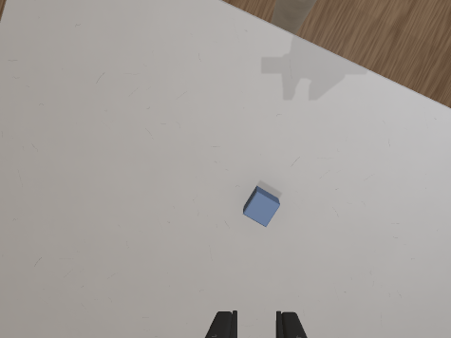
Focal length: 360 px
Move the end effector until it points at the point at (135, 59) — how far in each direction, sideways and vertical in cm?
14.7 to the left; 13.8 up
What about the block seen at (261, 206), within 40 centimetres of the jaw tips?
yes
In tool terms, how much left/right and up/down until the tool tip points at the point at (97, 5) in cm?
18.6 to the left; 19.7 up
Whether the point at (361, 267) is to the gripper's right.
yes
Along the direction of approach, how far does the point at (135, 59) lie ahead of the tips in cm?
31.7
